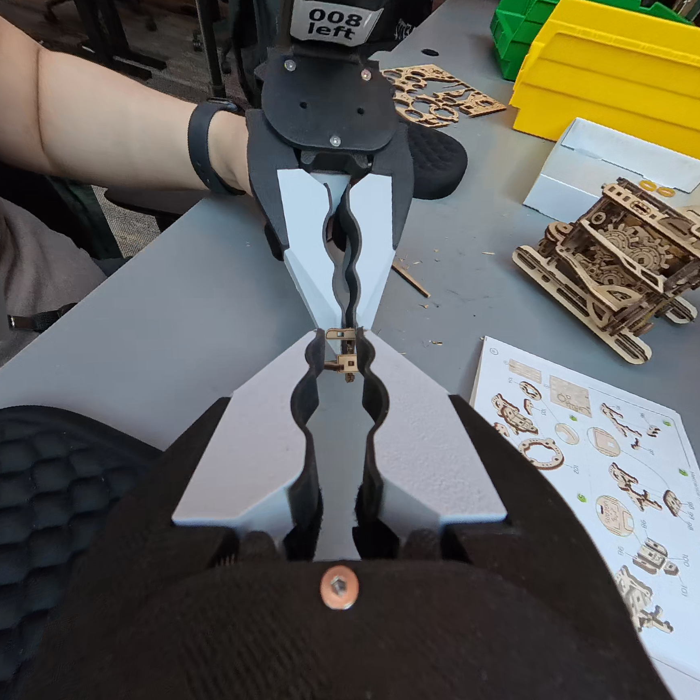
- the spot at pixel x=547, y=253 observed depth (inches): 12.0
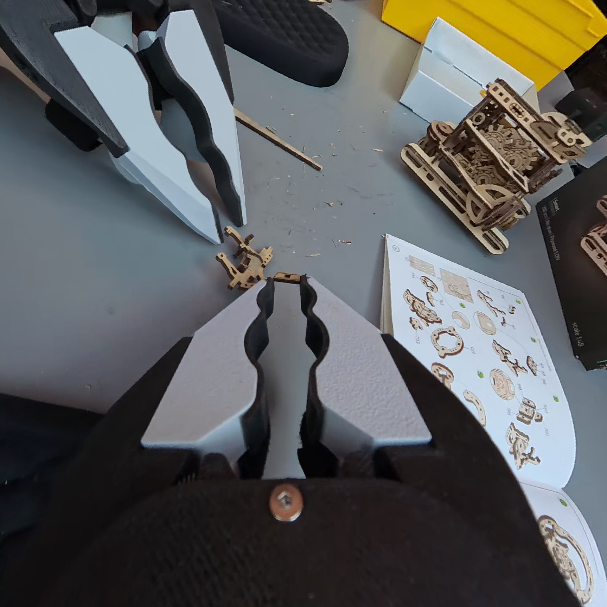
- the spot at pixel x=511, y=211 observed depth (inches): 9.0
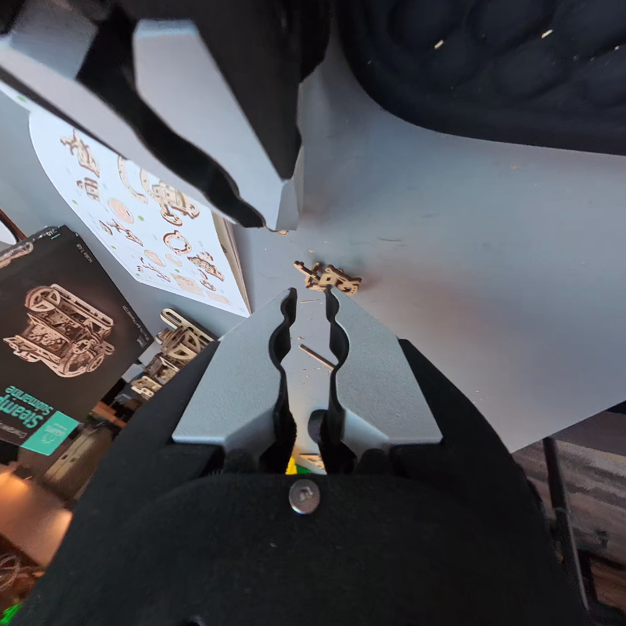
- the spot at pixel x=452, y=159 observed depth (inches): 4.4
